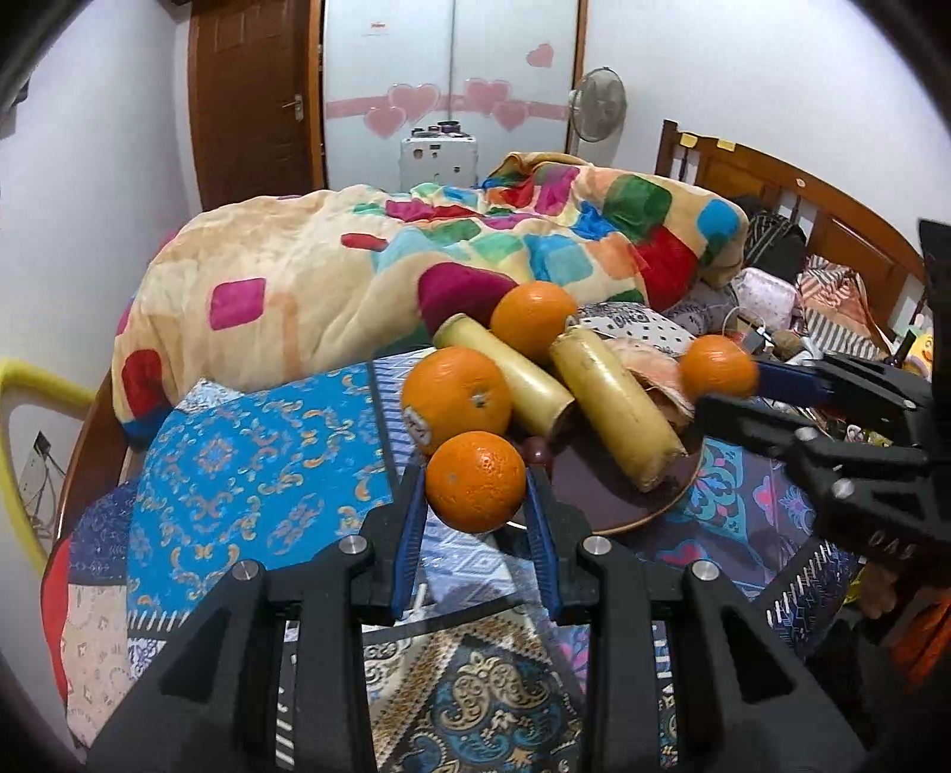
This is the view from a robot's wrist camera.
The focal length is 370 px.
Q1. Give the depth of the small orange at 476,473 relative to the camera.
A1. 0.106 meters from the camera.

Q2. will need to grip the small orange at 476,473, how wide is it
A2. Close to 0.031 meters.

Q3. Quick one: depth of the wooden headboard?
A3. 1.043 meters from the camera.

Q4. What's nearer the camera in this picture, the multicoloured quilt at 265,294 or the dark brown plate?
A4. That would be the dark brown plate.

